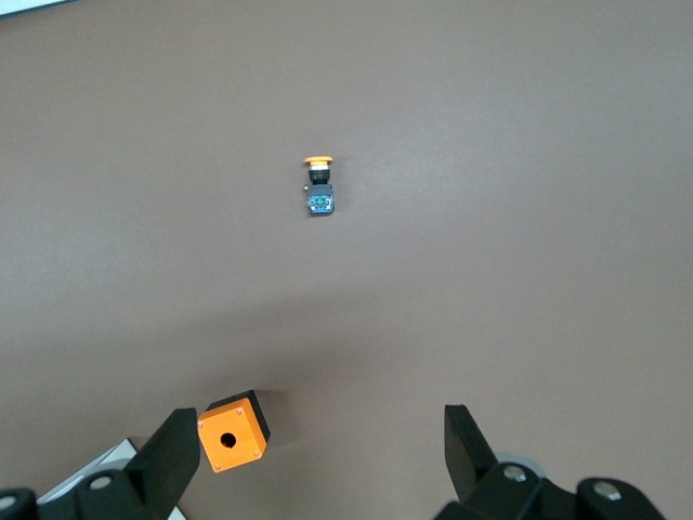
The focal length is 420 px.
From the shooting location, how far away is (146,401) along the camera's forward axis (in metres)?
0.63

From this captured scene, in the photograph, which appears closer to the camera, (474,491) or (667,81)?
(474,491)

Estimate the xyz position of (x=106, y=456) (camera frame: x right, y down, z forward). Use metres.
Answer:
(-0.347, 0.279, 0.595)

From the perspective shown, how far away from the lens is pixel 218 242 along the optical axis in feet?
2.00

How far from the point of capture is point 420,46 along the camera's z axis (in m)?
0.58

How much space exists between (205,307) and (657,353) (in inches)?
26.33

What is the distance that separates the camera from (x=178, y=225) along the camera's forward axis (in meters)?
0.61

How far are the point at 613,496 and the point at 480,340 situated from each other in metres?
0.54

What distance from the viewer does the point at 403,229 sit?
0.60 meters

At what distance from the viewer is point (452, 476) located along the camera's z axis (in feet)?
0.45

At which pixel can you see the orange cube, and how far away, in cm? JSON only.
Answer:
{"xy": [233, 432], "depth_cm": 56.9}

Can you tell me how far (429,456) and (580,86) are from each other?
0.58 meters

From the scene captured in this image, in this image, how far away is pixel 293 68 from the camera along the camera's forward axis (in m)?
0.59

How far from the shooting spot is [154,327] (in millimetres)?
624

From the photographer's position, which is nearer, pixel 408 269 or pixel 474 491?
pixel 474 491

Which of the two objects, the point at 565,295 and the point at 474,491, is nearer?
the point at 474,491

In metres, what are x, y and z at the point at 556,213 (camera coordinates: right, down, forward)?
(0.295, -0.068, 0.594)

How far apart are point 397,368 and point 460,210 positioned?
24.8 cm
